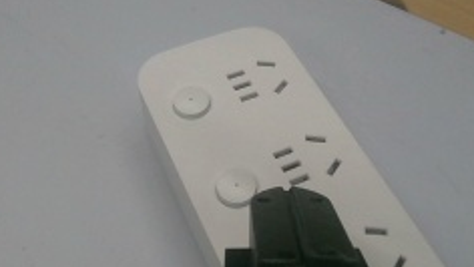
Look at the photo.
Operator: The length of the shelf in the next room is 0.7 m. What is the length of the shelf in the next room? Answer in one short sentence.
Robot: The shelf in the next room is 0.7 m long.
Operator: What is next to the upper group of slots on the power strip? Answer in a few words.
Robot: A round white button
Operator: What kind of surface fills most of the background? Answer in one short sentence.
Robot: It is a plain, pale grey surface.
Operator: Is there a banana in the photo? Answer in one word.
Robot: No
